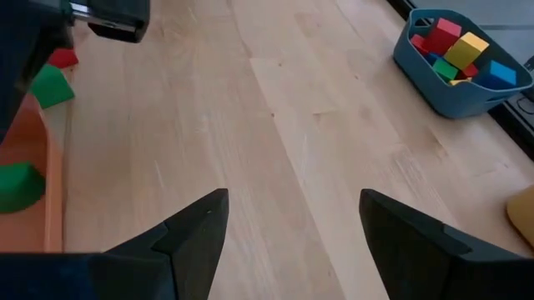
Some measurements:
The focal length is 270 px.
**Does `assert z(the blue block at (496, 77)) <= z(the green half-round block at (22, 183))` pass, with z the distance along the camera's optical axis?**
no

**Between the claim that the yellow cube at (470, 46) is further left than the green half-round block at (22, 183) and the claim that the green half-round block at (22, 183) is further left than the yellow cube at (470, 46), which is mistaken, the first claim or the second claim?**
the first claim

**First claim: the yellow cube at (470, 46) is nearer the camera than the green half-round block at (22, 183). Second claim: the green half-round block at (22, 183) is nearer the camera than the yellow cube at (470, 46). Which is true, the first claim or the second claim?**
the second claim

**If you average the pixel positions of the green half-round block at (22, 183) and the blue block at (496, 77), is the result to the left or right of the blue block at (496, 77)?**
left

**To centre the blue block at (496, 77) in the next shot, should the wrist yaw right or left?**
right

**Should the camera pan left to bring the yellow cube at (470, 46) to the centre of the shot?**
no

